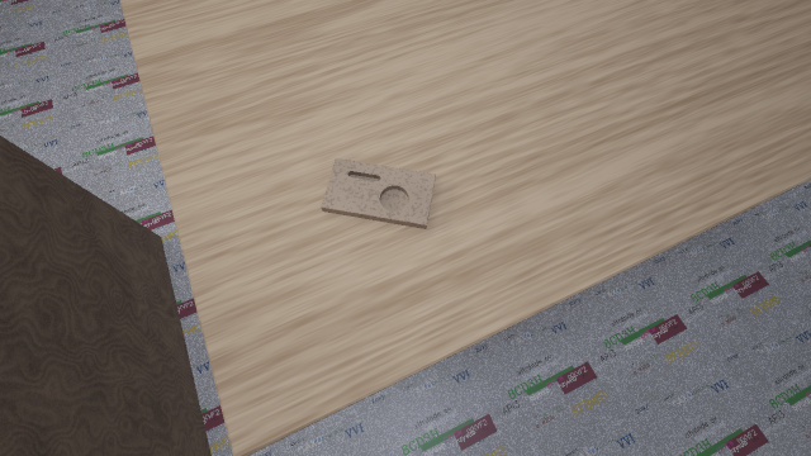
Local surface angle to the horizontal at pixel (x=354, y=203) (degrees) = 0 deg
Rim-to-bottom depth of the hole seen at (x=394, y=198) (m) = 0.007 m
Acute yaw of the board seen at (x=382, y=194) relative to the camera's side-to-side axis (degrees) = 10 deg
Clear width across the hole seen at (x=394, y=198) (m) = 0.027 m
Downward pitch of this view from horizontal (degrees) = 67 deg
